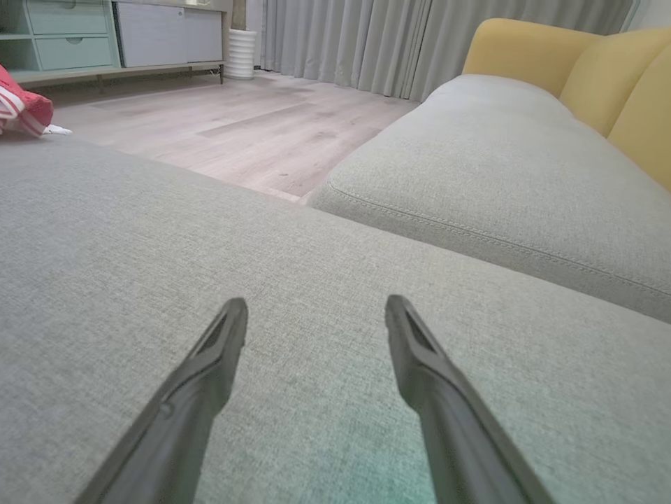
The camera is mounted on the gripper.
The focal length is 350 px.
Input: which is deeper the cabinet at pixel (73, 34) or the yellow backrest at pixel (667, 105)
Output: The cabinet sits farther back.
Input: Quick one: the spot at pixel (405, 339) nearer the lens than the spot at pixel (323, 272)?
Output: Yes.
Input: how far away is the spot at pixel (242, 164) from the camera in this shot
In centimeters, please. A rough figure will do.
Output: Roughly 142 centimetres from the viewpoint.
